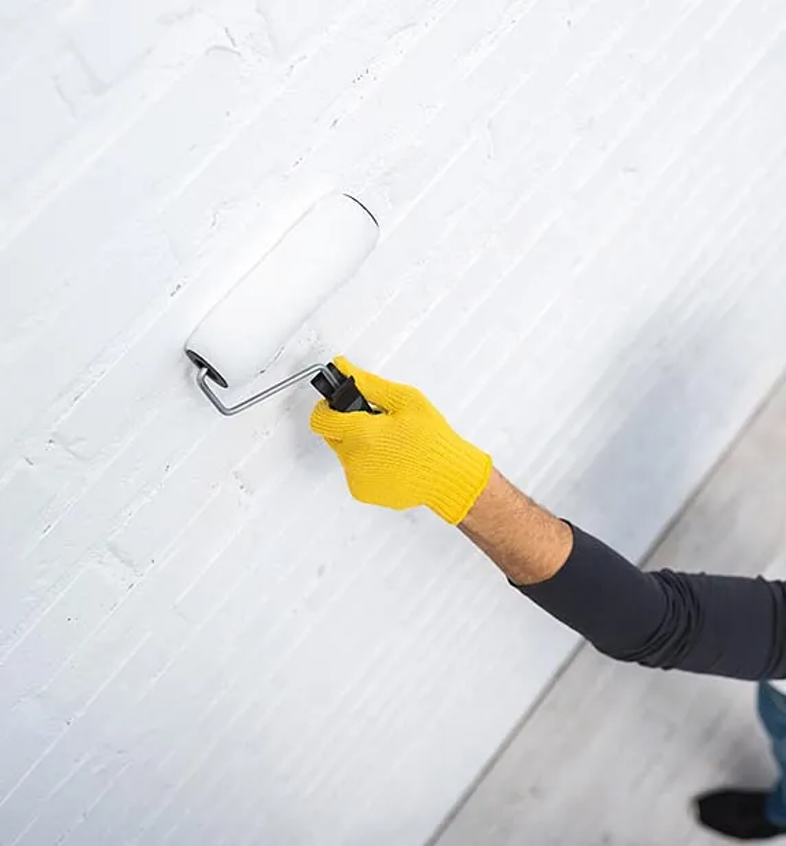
The roller handle grip at pixel (341, 392) and the paint roller at pixel (285, 306) sit about 0.5 feet from each other.
To fit around the yellow work glove, the fingers should spread 0.4 feet.
The paint roller measures 0.7 feet across.
The physical width of the roller handle grip comes out to 0.1 feet.
